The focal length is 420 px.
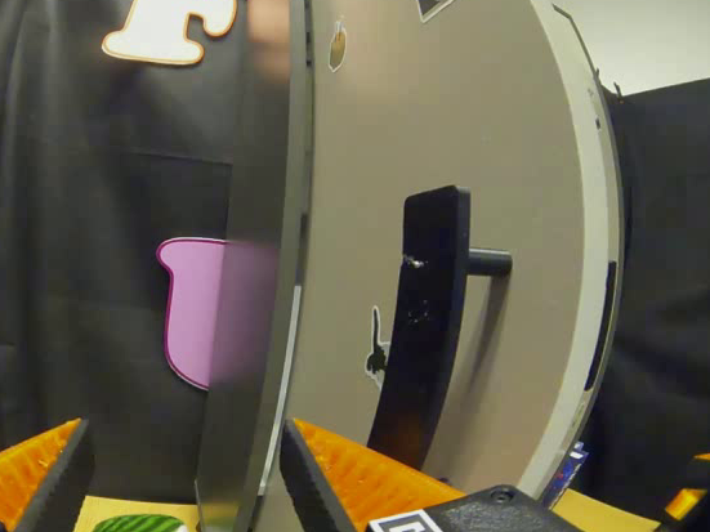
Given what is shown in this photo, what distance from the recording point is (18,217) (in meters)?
0.479

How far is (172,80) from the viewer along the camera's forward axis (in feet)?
1.975

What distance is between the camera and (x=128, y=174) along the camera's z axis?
58.4cm

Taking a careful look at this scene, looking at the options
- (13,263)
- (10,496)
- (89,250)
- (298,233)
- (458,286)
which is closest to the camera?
(10,496)

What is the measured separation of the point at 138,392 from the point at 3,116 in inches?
23.70

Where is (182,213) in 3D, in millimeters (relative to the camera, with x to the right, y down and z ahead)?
(-282, -101, 632)

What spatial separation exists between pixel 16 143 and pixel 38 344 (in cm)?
39.6

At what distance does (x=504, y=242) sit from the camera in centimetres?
16.6

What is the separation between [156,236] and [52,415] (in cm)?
42.9

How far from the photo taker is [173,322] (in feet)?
2.091

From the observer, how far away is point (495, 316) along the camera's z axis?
16.7 cm

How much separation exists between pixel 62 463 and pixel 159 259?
1.944 ft

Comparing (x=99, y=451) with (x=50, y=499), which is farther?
(x=99, y=451)

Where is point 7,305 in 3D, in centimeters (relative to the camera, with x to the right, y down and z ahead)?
(-51.4, 7.9, 45.6)

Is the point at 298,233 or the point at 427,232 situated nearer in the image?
the point at 427,232

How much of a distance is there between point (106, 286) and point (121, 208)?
15.4 centimetres

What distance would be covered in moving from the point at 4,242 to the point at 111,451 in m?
0.489

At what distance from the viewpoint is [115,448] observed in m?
0.611

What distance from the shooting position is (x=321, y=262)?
329 millimetres

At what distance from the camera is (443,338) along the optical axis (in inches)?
5.18

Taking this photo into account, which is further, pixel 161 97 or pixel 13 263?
pixel 161 97

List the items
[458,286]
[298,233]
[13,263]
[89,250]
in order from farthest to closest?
[89,250] → [13,263] → [298,233] → [458,286]

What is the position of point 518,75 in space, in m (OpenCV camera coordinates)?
(0.079, -0.085, 0.150)
